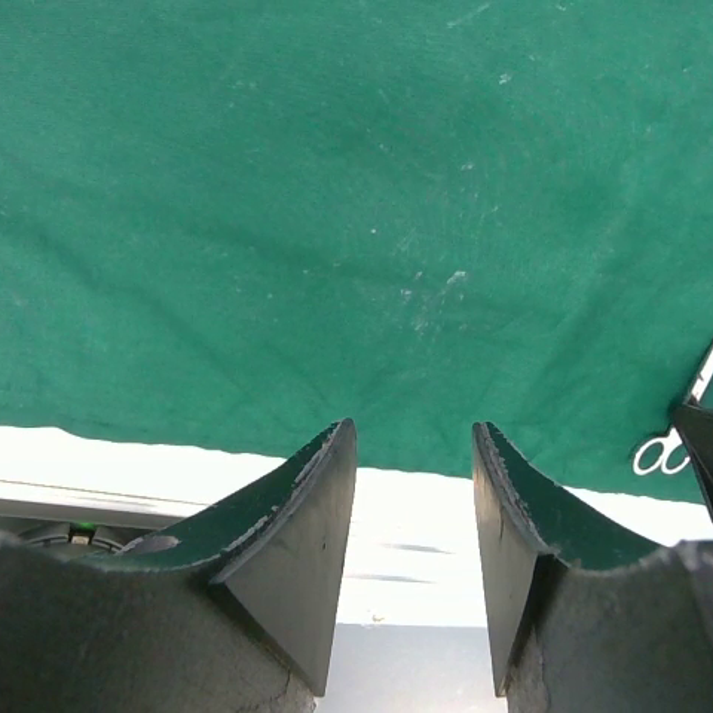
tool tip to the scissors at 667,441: 0.285 m.
